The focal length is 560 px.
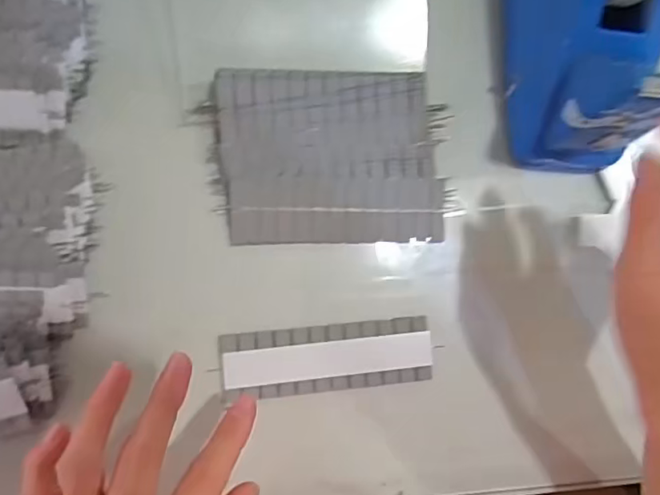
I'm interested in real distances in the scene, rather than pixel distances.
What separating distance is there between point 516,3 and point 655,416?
10.13 inches

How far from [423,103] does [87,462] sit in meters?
0.265

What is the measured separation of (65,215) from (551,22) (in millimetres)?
300

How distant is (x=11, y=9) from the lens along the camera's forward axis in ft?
1.001

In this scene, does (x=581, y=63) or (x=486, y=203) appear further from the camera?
(x=486, y=203)

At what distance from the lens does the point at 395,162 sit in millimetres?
342

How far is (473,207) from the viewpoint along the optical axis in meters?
0.358

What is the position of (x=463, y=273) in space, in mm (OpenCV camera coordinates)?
(85, 17, 353)

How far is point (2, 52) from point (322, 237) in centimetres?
20.4

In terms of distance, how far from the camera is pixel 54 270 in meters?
0.300

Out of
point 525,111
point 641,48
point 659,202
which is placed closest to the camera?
point 659,202

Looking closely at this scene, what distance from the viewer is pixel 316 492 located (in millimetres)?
329

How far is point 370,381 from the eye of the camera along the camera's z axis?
335 millimetres

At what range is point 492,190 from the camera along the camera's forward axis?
1.182 feet

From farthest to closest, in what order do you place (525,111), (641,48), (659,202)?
(525,111), (641,48), (659,202)

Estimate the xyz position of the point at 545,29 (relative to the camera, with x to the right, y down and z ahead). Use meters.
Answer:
(0.129, -0.130, 0.332)

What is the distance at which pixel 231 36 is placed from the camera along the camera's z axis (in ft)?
1.148

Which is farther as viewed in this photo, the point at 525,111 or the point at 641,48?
the point at 525,111

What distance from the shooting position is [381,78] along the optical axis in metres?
0.335

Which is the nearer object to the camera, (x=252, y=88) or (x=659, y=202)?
(x=659, y=202)

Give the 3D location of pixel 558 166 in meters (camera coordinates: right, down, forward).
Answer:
(0.143, -0.051, 0.347)

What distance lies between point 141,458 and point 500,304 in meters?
0.230

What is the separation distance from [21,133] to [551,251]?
0.330 meters
